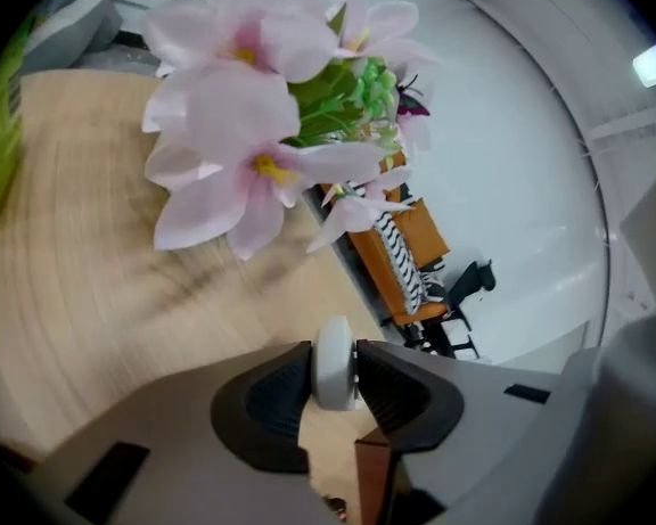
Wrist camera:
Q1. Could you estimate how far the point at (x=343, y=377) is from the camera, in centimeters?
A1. 8.0 cm

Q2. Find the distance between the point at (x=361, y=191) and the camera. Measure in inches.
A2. 39.9 in

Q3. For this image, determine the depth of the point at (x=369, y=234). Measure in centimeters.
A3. 102.2 cm

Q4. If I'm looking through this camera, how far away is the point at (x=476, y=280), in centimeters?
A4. 124.7 cm

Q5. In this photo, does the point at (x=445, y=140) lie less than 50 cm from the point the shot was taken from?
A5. No

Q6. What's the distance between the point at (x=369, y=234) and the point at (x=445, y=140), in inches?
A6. 45.5 in

